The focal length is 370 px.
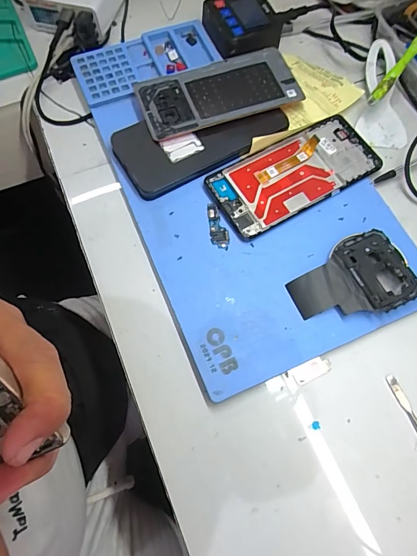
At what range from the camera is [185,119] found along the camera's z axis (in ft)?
1.172

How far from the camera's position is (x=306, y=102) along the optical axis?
0.386 m

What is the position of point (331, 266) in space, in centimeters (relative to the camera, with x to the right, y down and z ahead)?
(10.3, -1.0, 31.1)

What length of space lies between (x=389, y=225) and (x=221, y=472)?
0.260m

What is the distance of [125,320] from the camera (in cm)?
31.1

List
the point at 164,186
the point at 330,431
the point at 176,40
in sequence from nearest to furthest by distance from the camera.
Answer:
the point at 330,431, the point at 164,186, the point at 176,40

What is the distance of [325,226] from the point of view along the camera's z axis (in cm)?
33.9

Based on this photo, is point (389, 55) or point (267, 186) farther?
point (389, 55)

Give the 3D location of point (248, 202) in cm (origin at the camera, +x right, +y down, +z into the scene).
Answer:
(3.6, -7.0, 34.0)

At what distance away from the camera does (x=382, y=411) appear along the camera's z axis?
289 mm

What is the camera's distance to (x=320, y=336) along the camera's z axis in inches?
11.77

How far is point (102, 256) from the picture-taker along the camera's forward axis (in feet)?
1.089

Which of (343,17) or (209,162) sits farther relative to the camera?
(343,17)

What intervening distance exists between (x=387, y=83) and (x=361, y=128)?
0.045 meters

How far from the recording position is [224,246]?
0.328m

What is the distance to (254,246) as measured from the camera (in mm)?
328

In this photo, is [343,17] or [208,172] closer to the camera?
[208,172]

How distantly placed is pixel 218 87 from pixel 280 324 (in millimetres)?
247

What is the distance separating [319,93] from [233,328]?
0.272 meters

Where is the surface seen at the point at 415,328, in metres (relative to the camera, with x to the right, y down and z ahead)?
(0.174, 0.043, 0.312)

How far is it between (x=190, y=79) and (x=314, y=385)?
0.316 meters

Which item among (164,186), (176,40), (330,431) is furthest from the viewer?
(176,40)

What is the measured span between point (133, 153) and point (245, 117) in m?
0.115
